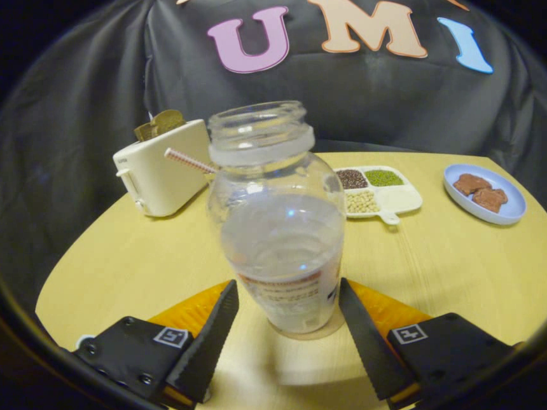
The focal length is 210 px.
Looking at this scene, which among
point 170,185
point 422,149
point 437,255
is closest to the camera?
point 437,255

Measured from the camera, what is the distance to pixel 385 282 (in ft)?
0.618

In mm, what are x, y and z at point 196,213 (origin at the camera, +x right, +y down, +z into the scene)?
(-140, 17, 363)

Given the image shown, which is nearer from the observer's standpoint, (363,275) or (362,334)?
(362,334)

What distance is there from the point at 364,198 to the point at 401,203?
0.197 feet

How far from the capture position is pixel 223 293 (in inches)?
4.82

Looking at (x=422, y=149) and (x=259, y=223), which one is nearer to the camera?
(x=259, y=223)

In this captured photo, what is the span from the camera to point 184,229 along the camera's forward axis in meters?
0.331

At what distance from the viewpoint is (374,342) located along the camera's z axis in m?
0.065

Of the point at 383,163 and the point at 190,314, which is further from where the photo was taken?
the point at 383,163

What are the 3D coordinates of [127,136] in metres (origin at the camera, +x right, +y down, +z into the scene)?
(-0.630, -0.329, 0.679)

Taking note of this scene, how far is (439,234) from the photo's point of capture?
0.219 metres

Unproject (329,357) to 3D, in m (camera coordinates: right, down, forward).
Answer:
(0.045, 0.156, 0.131)

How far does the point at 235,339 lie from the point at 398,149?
687 mm

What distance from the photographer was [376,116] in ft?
1.728

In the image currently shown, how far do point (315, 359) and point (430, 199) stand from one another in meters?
0.322

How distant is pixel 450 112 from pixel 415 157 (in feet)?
0.921

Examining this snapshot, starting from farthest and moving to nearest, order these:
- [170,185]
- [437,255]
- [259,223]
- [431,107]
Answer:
[431,107]
[170,185]
[437,255]
[259,223]

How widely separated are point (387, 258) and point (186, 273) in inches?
10.10

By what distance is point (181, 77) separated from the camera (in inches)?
25.11

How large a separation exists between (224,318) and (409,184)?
35.5 centimetres

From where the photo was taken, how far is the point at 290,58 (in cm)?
49.2

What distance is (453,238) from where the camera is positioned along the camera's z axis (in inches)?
8.06
